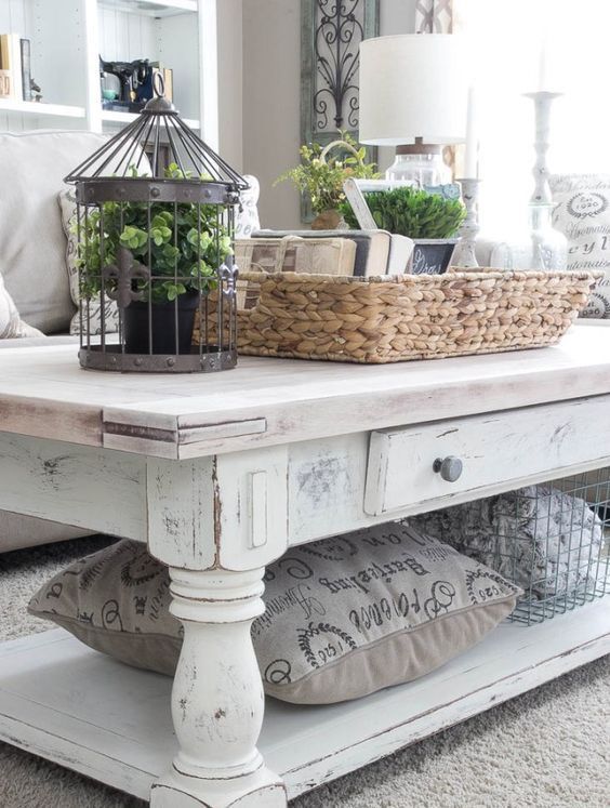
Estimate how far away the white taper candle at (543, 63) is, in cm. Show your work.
Edge pixels: (544, 41), (541, 91)
Real span ≈ 8.2 cm
Span in pixels = √((544 − 541)² + (91 − 41)²) = 50 px
Focal length ≈ 1070 px
Distance = focal length × real span / span in pixels = 1070 × 8.2 / 50 = 175.5 cm
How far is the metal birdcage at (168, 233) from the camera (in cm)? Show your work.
Edge pixels: (157, 91), (155, 373)
Real span ≈ 29.2 cm
Span in pixels = √((157 − 155)² + (373 − 91)²) = 282 px
Distance = focal length × real span / span in pixels = 1070 × 29.2 / 282 = 110.8 cm
